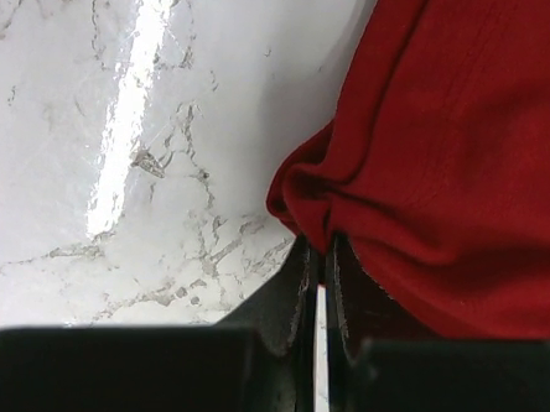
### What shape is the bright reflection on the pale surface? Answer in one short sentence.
It is a long, narrow streak.

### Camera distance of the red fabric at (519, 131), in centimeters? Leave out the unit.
14

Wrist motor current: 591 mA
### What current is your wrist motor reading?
591 mA

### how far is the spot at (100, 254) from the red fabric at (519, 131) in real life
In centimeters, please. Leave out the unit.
13

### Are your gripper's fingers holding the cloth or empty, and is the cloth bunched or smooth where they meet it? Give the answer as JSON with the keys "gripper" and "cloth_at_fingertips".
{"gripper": "holding the cloth", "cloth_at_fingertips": "bunched"}

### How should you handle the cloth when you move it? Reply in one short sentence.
Keep a firm pinch on it and lift slowly so that it doesn't slip or snag.

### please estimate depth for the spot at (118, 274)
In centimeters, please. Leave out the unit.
16

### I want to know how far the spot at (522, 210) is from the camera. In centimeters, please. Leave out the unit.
15

